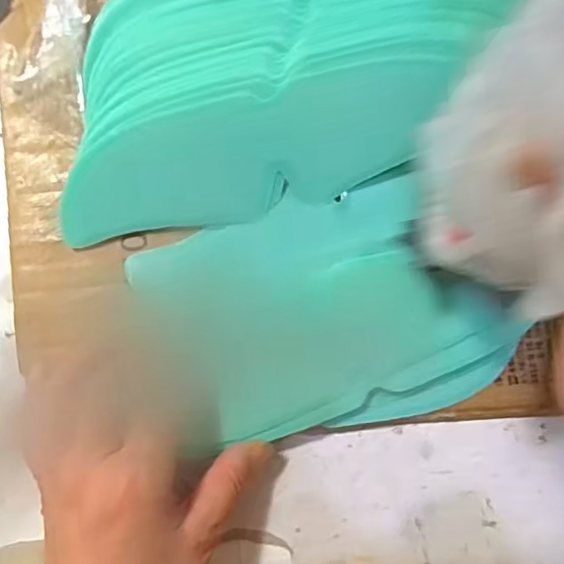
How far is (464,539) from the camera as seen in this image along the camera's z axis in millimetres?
311

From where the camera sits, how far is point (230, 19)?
30.7cm

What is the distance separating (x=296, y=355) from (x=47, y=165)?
17.5cm

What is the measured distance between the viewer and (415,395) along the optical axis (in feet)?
1.016

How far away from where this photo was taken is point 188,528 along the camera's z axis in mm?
250

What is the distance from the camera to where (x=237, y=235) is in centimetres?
31.6

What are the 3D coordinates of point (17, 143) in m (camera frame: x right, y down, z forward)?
(-0.150, -0.079, 0.313)

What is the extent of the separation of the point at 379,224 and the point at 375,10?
0.104 meters

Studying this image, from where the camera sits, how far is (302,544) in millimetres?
301

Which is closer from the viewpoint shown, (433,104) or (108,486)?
(108,486)

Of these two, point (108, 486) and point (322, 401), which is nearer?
point (108, 486)

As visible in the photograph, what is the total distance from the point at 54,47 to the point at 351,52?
0.502 feet

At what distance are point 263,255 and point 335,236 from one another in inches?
1.56

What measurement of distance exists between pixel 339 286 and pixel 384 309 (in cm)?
2.6

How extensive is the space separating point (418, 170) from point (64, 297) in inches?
7.70

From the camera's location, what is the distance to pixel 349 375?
308 millimetres

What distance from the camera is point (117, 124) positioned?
291 mm

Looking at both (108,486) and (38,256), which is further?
(38,256)

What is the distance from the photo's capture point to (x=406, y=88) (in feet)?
0.945

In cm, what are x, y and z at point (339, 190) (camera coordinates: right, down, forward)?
(2.8, -4.7, 30.9)

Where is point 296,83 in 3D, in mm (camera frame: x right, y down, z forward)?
(6, -98, 296)
